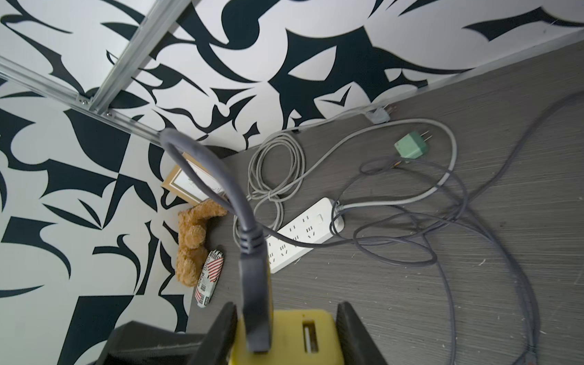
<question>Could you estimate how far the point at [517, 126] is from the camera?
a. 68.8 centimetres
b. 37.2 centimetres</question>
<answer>b</answer>
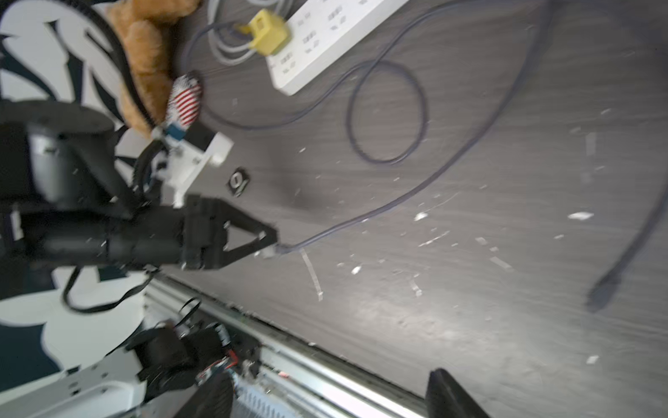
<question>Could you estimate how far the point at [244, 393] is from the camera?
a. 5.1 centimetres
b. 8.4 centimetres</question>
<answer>b</answer>
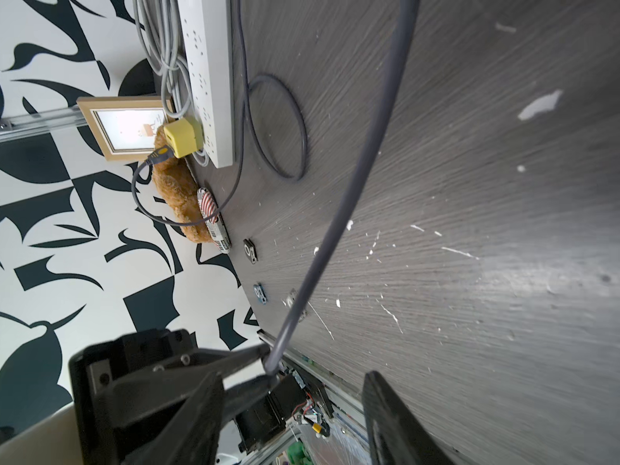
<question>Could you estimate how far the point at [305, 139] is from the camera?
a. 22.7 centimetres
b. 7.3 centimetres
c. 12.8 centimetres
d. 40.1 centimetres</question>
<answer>a</answer>
